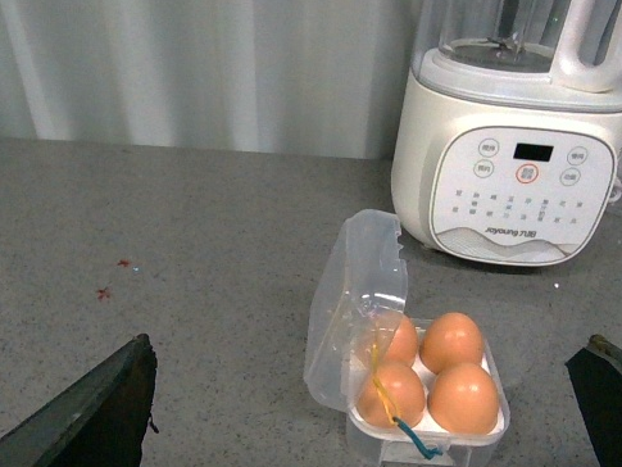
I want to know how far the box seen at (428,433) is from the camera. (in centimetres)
29.7 cm
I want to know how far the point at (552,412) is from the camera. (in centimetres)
36.0 cm
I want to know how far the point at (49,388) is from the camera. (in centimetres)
35.9 cm
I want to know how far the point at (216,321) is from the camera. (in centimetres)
42.7 cm
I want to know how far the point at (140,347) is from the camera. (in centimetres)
9.2 cm
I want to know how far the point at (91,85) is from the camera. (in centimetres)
71.4 cm
